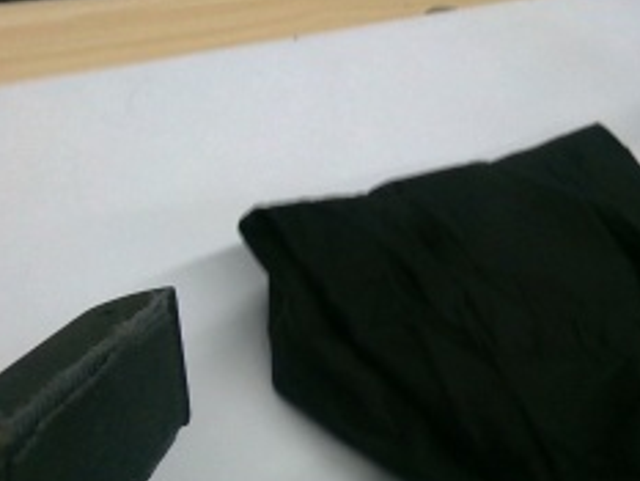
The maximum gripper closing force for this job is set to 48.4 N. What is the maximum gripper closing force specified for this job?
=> The maximum gripper closing force is 48.4 N.
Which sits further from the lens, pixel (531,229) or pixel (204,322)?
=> Of the pair pixel (204,322) and pixel (531,229), the one farther out is pixel (531,229).
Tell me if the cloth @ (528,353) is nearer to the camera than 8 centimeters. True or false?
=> False
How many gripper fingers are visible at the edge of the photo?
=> One gripper finger
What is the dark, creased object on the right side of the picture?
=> A piece of black fabric
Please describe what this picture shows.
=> The picture shows a creased black fabric item lying on a white surface, with a dark gripper finger at the lower left and a strip of light wood along the top.
